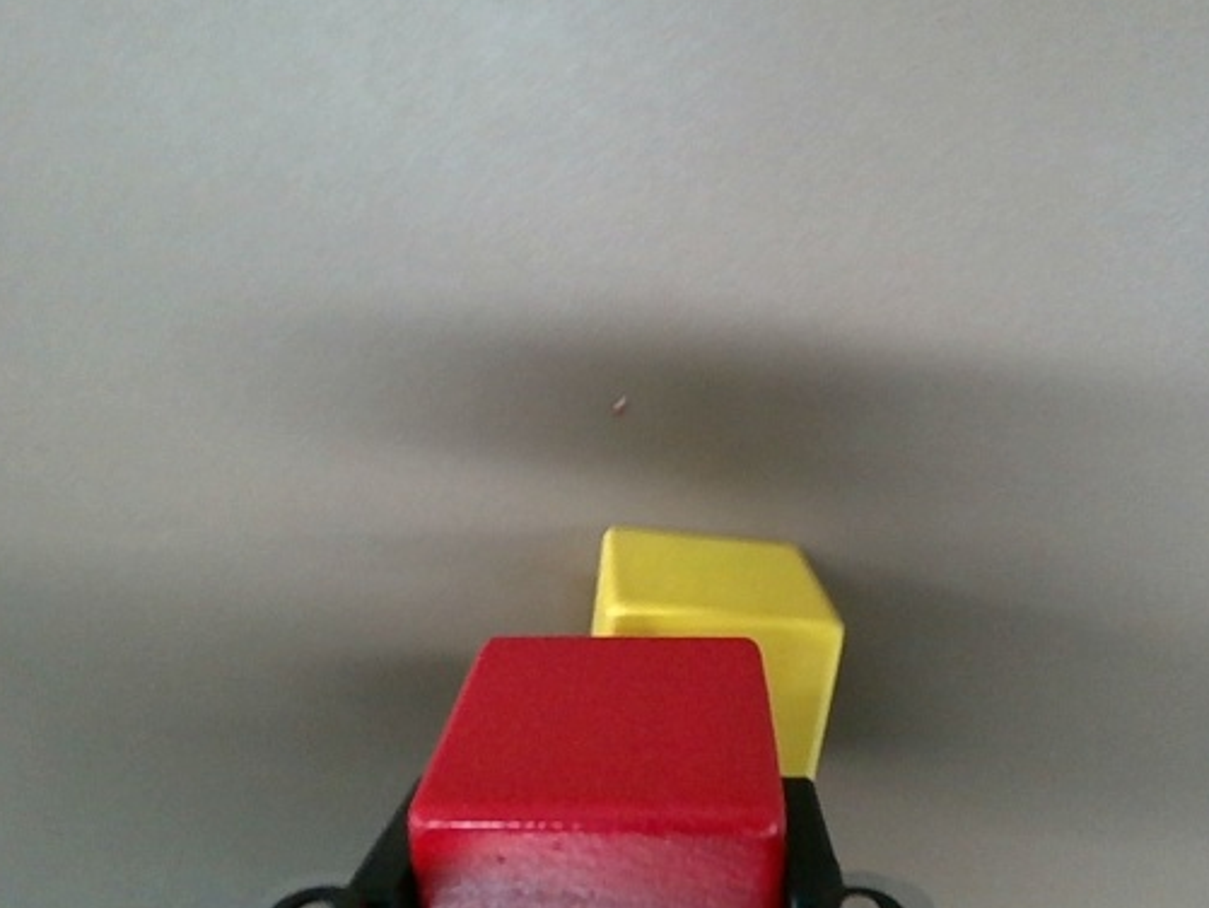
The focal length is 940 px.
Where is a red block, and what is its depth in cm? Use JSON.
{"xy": [597, 812], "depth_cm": 12.2}
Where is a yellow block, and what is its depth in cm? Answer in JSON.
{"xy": [667, 583], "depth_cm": 19.9}
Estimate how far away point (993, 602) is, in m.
0.24
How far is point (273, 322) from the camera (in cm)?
20.9
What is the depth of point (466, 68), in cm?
19.7
